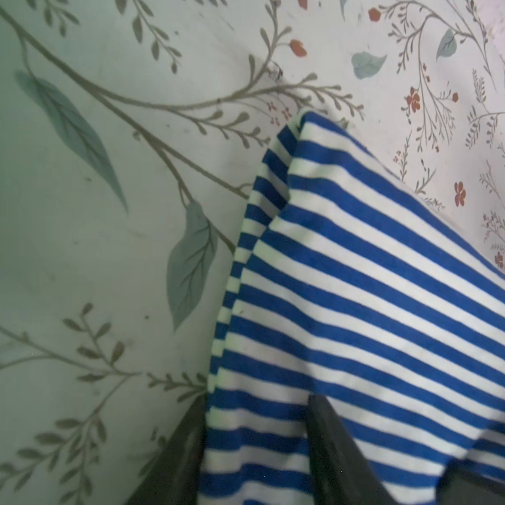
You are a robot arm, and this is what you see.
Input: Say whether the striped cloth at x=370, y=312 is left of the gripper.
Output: no
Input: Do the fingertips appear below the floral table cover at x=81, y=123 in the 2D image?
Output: Yes.
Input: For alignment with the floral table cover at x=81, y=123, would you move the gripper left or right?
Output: Left, as far as I can tell.
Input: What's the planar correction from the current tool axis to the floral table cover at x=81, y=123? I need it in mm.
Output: You'd move 52 millimetres to the left and 82 millimetres up.
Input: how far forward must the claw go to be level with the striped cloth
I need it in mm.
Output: Looks like 24 millimetres.
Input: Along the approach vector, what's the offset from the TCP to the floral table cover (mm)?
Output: Close to 28 millimetres.
